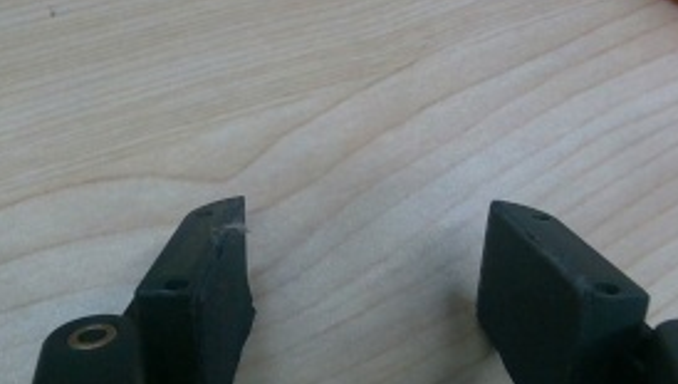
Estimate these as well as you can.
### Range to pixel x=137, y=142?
127 mm.

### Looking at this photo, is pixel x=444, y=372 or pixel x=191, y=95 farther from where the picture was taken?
Pixel x=191, y=95.

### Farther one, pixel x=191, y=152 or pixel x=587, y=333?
Pixel x=191, y=152.

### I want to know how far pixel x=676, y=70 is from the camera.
147 mm.

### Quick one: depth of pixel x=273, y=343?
104 mm.

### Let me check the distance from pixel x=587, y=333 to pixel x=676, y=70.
109 mm.

